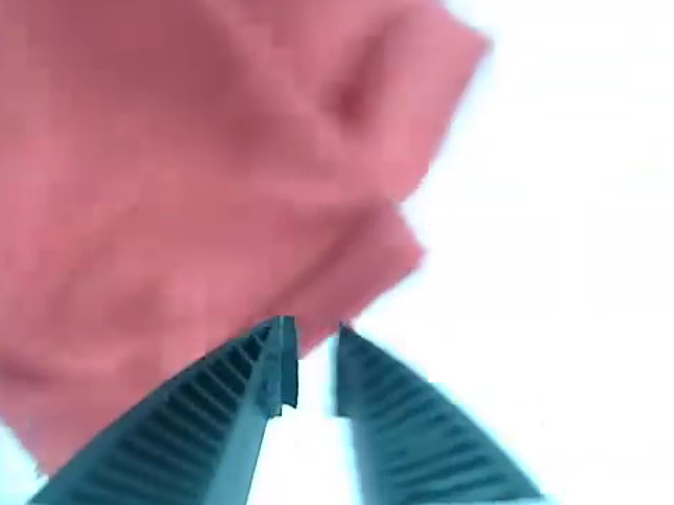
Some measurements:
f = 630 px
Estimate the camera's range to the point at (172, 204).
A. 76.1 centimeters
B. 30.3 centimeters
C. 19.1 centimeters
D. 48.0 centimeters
C
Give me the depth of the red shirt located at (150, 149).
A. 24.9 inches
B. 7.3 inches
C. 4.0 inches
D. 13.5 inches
B
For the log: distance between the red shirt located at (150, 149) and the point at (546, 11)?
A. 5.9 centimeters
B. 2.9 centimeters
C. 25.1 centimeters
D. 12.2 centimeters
D
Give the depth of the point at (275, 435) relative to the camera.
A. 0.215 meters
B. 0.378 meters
A
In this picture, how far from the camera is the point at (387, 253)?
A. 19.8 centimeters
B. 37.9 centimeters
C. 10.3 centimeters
A
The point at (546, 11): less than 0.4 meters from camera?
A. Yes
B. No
A
